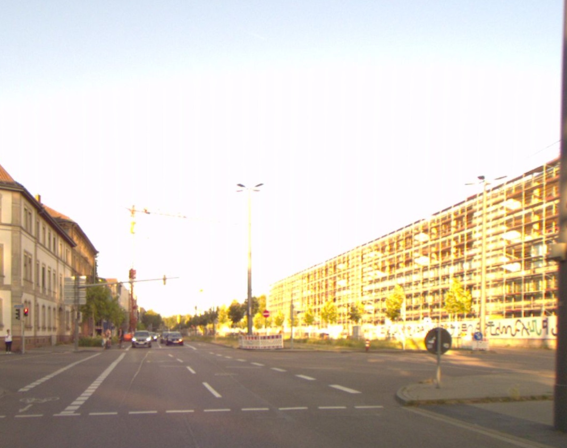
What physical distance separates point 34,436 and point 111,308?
4959 cm

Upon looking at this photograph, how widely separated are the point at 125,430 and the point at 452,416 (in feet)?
18.8

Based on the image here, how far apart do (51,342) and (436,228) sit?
6626cm

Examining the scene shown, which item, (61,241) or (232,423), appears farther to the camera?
(61,241)

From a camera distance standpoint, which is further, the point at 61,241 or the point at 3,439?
the point at 61,241

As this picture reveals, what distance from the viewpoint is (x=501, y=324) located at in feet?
187

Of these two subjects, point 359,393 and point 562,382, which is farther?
point 359,393

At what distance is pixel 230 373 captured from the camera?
16.6 meters

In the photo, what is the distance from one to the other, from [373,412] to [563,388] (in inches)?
131

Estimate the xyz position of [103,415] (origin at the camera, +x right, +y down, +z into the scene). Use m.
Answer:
(-3.48, 3.62, 8.40)

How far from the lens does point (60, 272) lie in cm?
4723

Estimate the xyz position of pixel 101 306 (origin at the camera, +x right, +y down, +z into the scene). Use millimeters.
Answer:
(-21289, 8997, 52786)

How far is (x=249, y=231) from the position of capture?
123 ft

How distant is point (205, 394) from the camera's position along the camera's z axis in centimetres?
1161

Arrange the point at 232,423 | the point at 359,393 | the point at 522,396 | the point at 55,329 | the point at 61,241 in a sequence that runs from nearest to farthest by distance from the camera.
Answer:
the point at 232,423
the point at 522,396
the point at 359,393
the point at 55,329
the point at 61,241

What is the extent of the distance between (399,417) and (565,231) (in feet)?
12.4

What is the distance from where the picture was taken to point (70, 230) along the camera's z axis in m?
56.3

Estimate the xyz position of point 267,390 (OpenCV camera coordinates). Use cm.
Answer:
(-46, 428, 1228)

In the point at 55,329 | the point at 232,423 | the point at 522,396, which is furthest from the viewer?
the point at 55,329

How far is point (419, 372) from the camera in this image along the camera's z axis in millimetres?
17351

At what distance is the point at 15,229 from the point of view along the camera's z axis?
33.0 meters

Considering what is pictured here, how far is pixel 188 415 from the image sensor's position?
28.3ft

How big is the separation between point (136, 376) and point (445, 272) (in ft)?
235
